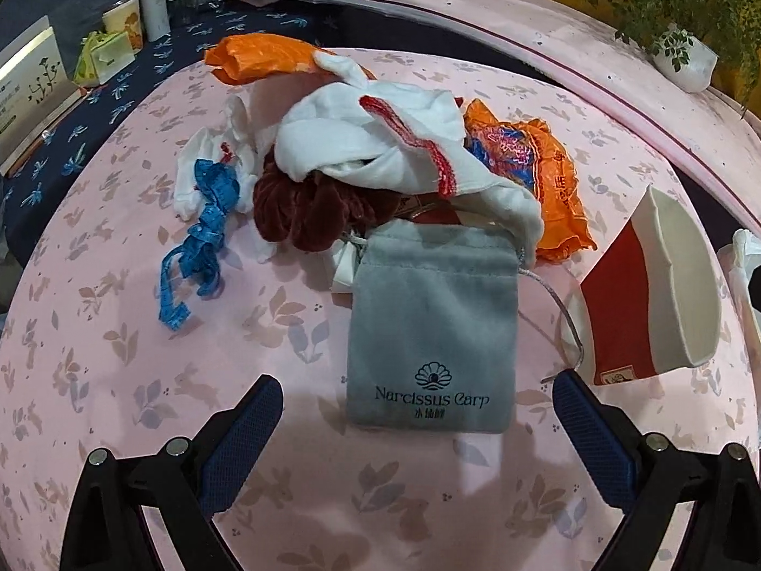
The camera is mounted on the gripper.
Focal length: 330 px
### Any idea how wide the grey drawstring pouch seen at (433, 317) is?
2.9 inches.

### i need the depth for the blue ribbon seen at (217, 182)
6.5 inches.

### Between the grey drawstring pouch seen at (433, 317) and the blue ribbon seen at (217, 182), how far is it?
5.7 inches.

### For this image, determine the depth of the grey drawstring pouch seen at (433, 317).
5.4 inches.

